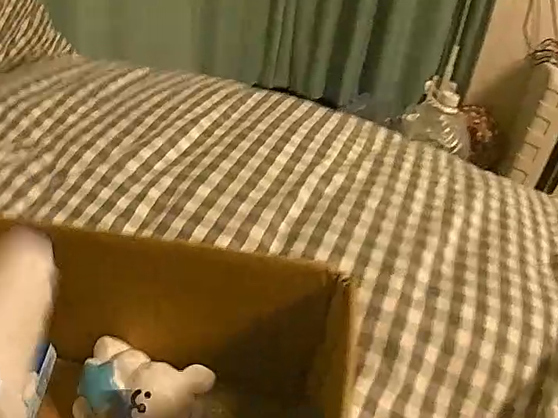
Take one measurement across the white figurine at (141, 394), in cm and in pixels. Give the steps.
Actual size ≈ 6.1 cm
Endpoints: (83, 372), (189, 413)
Apparent size = √((189 - 83)² + (413 - 372)²) = 114 px
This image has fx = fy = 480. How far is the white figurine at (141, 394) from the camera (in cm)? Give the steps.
Depth = focal length · actual size / apparent size = 480 · 6.1 / 114 = 25.7 cm
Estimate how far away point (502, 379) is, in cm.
27.2
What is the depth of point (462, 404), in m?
0.27
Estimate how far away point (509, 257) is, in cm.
34.0
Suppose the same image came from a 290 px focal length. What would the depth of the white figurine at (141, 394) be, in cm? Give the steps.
Depth = focal length · actual size / apparent size = 290 · 6.1 / 114 = 15.5 cm
